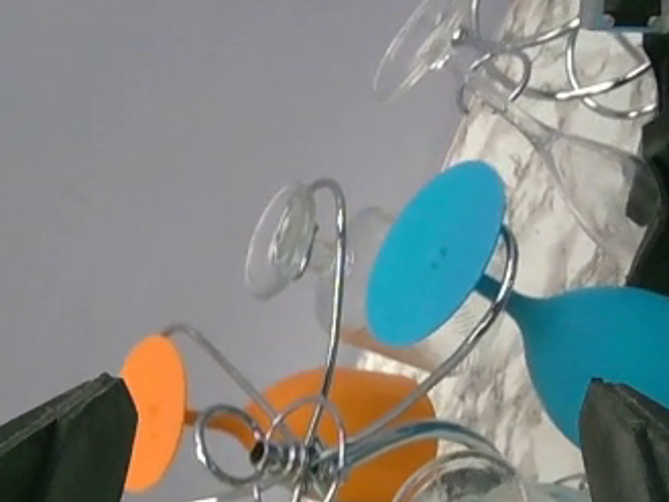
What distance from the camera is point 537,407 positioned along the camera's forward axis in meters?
0.63

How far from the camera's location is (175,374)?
0.37 meters

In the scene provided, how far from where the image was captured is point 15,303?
2.090 feet

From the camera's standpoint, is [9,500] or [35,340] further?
[35,340]

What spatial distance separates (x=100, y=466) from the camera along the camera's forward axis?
0.14 m

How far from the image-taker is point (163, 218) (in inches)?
27.52

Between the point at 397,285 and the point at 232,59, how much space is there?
0.47 metres

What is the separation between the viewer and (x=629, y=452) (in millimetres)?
121

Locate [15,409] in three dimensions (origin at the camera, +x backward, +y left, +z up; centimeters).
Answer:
(-64.6, 25.4, -12.7)

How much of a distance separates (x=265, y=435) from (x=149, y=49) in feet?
1.45

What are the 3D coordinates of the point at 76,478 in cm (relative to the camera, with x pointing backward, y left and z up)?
(-12.6, 4.1, -3.6)

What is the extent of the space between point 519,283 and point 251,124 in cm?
28.1

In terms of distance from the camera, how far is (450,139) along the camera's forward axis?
869mm

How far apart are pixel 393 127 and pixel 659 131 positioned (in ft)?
1.65

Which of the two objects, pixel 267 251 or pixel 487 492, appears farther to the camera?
pixel 267 251

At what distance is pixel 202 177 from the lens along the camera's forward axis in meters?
0.71

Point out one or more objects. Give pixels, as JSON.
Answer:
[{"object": "orange glass", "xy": [381, 405]}, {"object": "wine glass rack", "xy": [314, 472]}, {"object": "blue glass", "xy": [639, 360]}]

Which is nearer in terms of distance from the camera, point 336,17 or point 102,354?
point 102,354
